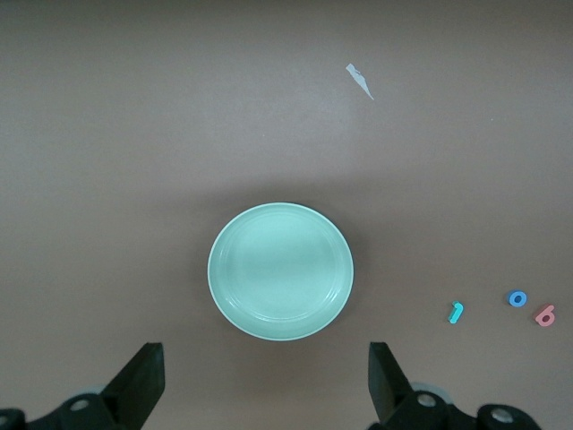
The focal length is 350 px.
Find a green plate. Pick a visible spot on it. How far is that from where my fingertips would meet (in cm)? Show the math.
Where the fingertips would meet: at (267, 350), depth ≈ 16.4 cm
Green plate: at (281, 269), depth ≈ 49.5 cm
Forward = object depth - fingertip depth = 49.5 - 16.4 = 33.1 cm
Right of the fingertips ≈ -0.1 cm
Down from the fingertips ≈ 0.9 cm
Distance = √(forward² + right² + down²) = √(33.1² + (-0.1)² + 0.9²) = 33.1 cm
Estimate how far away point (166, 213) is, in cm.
48.3
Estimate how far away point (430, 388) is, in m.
0.537
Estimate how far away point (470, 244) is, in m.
0.492
